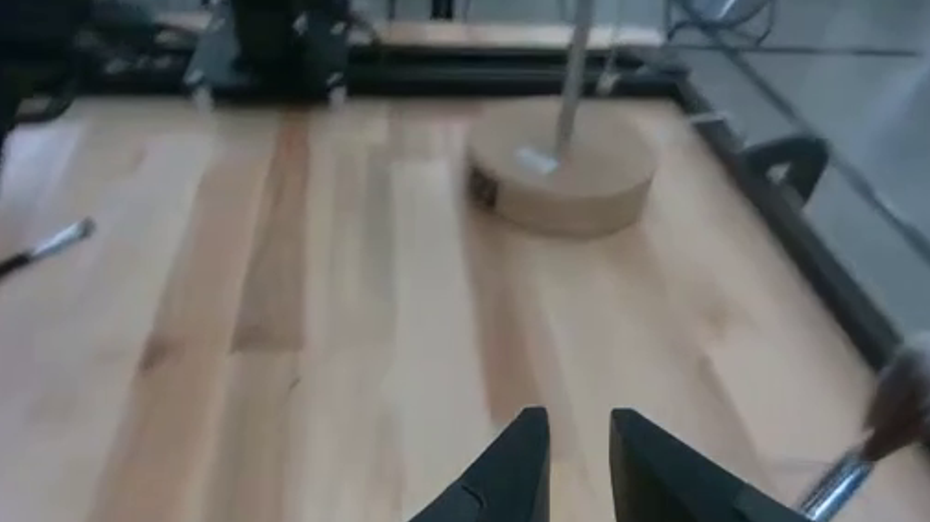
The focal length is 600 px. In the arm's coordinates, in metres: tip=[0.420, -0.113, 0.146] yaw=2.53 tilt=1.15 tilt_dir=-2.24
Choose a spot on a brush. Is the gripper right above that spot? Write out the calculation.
Brush: at (923, 393)
Going straight down, the gripper lands: below the picture
Error right in the picture ≈ 0.113 m
Error up in the picture ≈ 0.045 m
Picture right, in the arm's axes = (cos(yaw), sin(yaw)) = (cos(2.53), sin(2.53)) = (-0.819, 0.574)
Picture up, in the arm's axes = (-sin(yaw), cos(yaw)) = (-0.574, -0.819)
Move = error right · picture right + error up · picture up = 0.113 · (-0.819, 0.574) + 0.045 · (-0.574, -0.819) = (-0.118, 0.028) m
Goal = tip + move = (0.420, -0.113) + (-0.118, 0.028) = (0.302, -0.085) m
Length of the move = √((-0.118)² + 0.028²) = 0.121 m
Lined up (within 0.02 m)? 0.121 ≥ 0.02, so no
